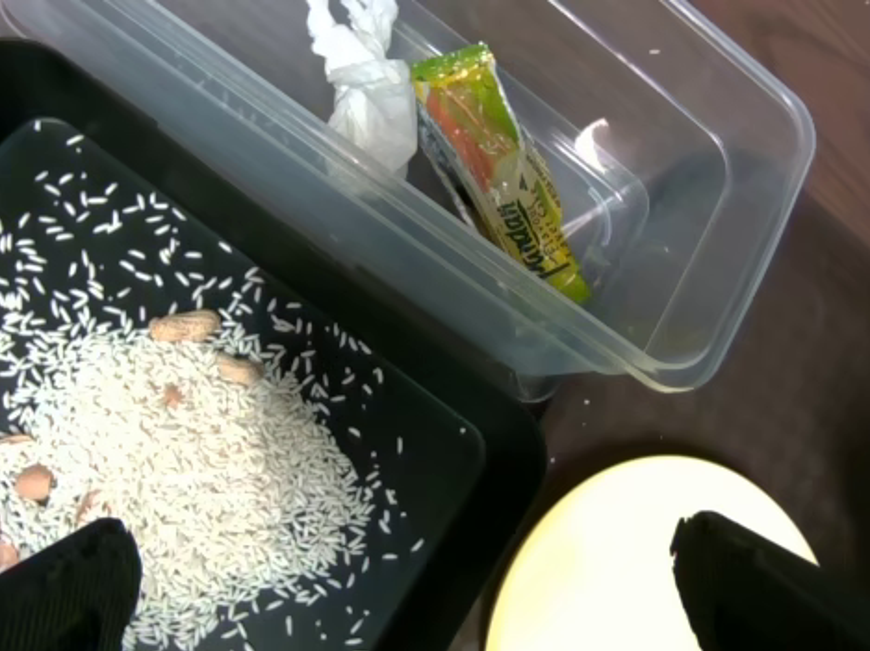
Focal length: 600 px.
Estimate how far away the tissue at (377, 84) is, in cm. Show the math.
Real size ~ 3.4 cm
Endpoints: (334, 92), (409, 79)
Size in pixels = sqrt((409 - 334)**2 + (92 - 79)**2) = 76 px
Depth = focal length * real size / size in pixels = 600 * 3.4 / 76 = 26.8 cm
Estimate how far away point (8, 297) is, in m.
0.235
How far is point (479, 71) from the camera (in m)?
0.275
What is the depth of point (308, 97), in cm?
28.4
